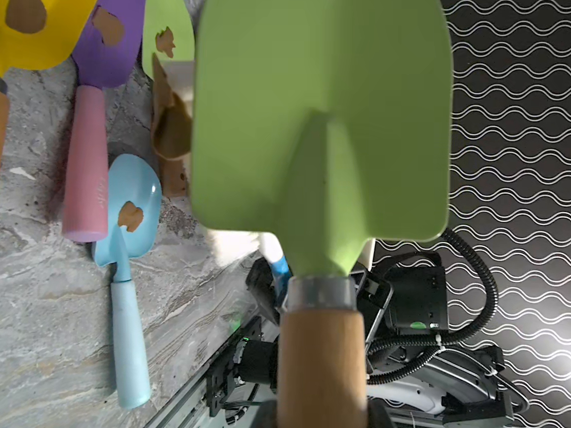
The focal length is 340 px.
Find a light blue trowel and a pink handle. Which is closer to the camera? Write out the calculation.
Light blue trowel: pixel (132, 179), depth ≈ 29.0 cm
Pink handle: pixel (85, 200), depth ≈ 22.2 cm
Compare the depths: 22.2 < 29.0
Closer to the camera: pink handle
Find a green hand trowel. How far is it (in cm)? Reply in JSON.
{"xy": [321, 137], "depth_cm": 9.6}
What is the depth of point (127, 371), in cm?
28.8
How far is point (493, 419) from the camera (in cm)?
45.4
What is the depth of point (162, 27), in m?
0.325
